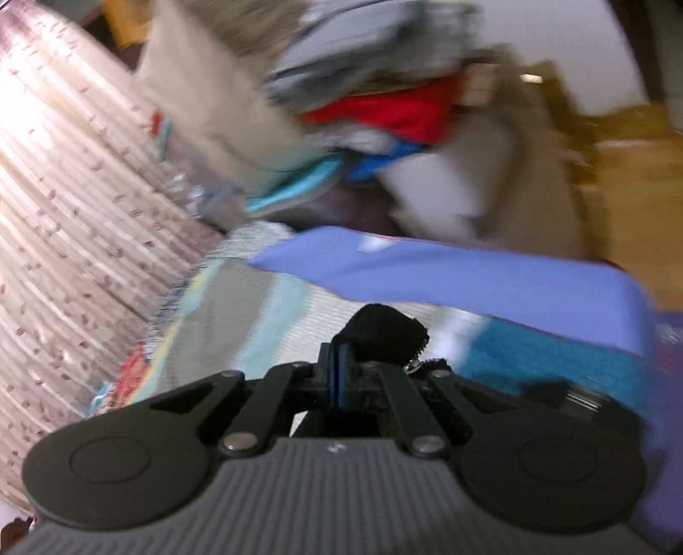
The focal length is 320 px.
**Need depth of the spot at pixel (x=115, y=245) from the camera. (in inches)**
44.0 inches

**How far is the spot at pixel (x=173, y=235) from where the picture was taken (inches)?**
49.8 inches

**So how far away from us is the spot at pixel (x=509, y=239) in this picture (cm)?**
37.1 centimeters

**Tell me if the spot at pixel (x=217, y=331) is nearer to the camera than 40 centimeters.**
no

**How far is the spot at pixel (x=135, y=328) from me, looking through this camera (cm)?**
119.1 centimeters

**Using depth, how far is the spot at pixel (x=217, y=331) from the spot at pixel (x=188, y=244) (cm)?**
84.1 centimeters

